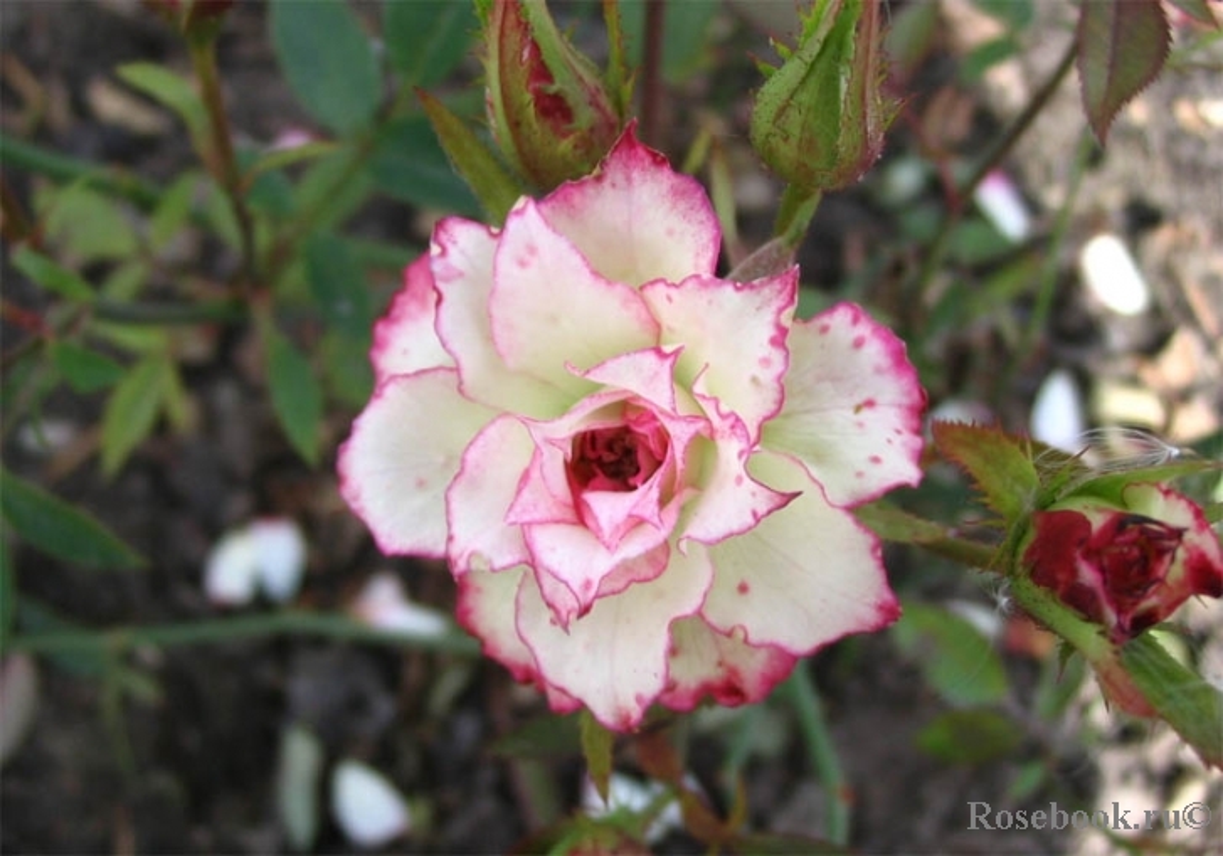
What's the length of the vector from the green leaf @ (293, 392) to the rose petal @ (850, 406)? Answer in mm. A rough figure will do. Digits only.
84
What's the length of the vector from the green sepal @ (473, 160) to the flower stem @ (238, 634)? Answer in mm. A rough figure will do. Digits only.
105
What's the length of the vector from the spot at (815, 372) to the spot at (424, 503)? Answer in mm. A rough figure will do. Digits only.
32
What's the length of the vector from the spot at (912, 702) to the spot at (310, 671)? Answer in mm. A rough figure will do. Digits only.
78
